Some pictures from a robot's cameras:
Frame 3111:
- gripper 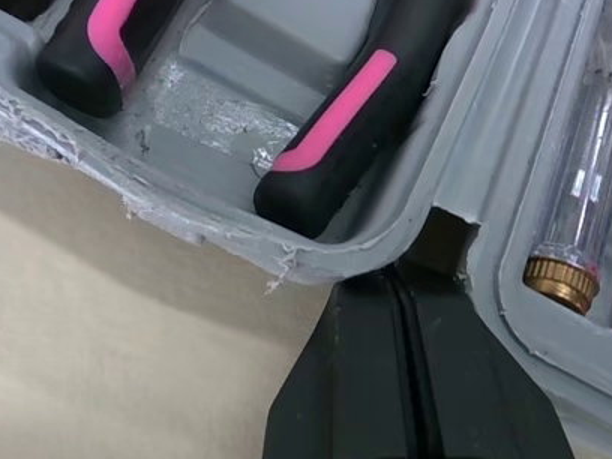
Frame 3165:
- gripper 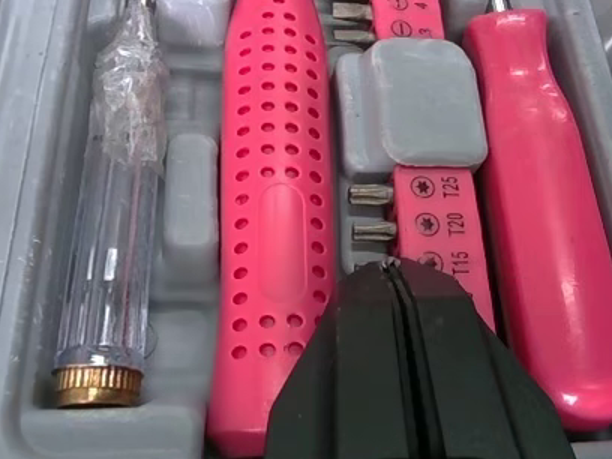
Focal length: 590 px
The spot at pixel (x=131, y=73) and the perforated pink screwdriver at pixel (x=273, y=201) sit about 3.3 centimeters from each other.
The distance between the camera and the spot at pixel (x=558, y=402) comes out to 9.0 centimeters.
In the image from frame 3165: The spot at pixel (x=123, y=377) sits 8.9 centimeters from the camera.
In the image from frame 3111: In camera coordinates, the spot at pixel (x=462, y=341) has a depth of 7.1 centimeters.
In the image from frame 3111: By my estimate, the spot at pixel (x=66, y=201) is 9.9 centimeters from the camera.
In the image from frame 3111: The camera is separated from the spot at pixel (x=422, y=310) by 7.4 centimeters.
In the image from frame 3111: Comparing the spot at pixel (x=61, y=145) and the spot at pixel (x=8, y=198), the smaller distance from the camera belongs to the spot at pixel (x=61, y=145).
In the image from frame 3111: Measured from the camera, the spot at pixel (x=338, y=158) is 8.5 centimeters away.
